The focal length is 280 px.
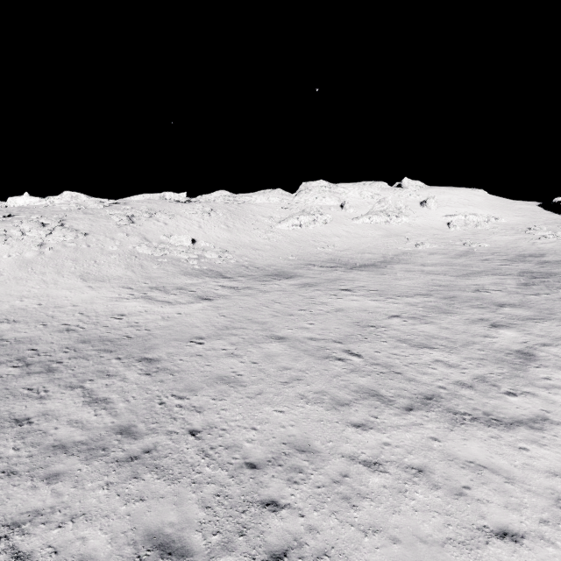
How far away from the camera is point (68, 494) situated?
7000 millimetres

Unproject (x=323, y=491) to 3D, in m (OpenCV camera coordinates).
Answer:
(1.15, 5.69, 7.57)

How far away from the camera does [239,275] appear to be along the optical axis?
27.9m

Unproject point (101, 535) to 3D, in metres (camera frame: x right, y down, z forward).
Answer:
(-3.99, 5.67, 6.24)

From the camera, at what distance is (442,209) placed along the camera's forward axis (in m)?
59.0

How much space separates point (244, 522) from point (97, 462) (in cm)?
452

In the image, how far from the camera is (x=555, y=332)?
16.4 metres

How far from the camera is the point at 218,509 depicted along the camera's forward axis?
6.93m

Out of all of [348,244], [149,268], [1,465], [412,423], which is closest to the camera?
[1,465]

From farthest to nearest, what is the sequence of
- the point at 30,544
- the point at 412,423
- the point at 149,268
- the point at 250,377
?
the point at 149,268 → the point at 250,377 → the point at 412,423 → the point at 30,544

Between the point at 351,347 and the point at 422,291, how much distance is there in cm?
1203

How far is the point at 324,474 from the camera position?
8.03 metres

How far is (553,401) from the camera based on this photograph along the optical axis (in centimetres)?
1144

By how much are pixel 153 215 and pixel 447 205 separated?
58.3m

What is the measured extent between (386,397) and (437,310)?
35.7 ft

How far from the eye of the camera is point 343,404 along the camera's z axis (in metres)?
10.8

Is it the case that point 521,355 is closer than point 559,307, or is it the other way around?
point 521,355

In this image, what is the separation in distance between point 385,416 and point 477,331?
34.2 ft

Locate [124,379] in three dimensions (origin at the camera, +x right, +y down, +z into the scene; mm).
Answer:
(-6392, 4087, 11523)

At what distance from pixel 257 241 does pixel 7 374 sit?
3138 centimetres

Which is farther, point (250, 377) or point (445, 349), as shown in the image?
point (445, 349)

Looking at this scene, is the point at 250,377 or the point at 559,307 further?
the point at 559,307

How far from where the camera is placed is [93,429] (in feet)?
29.7
